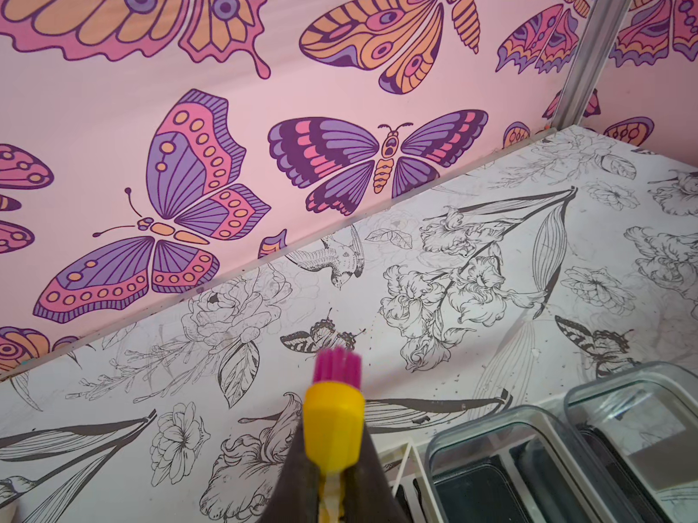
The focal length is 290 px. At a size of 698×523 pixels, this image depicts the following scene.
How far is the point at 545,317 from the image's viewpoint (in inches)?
12.61

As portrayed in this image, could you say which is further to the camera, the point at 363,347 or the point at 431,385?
the point at 363,347

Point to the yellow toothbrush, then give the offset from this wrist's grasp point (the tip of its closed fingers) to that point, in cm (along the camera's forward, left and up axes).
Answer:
[332,421], offset (-2.7, -0.1, 1.4)

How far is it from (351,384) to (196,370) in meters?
0.307

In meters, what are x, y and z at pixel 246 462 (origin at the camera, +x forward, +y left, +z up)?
(0.256, 0.091, -0.165)

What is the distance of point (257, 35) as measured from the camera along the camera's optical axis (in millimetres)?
294

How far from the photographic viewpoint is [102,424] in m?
0.287

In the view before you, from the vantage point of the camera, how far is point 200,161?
33.4 cm

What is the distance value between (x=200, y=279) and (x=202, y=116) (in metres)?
0.212

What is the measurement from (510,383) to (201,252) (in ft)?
1.280

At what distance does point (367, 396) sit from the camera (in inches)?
11.16

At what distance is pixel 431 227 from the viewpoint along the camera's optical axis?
0.428m

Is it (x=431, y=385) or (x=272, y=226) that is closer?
(x=431, y=385)

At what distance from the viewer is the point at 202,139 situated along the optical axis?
322mm

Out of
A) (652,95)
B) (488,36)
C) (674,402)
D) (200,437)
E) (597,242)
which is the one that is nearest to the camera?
(674,402)

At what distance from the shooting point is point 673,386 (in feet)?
0.556

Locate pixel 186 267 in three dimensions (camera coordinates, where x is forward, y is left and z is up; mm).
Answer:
(398, 228, -7)

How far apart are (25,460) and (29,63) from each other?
0.343 metres
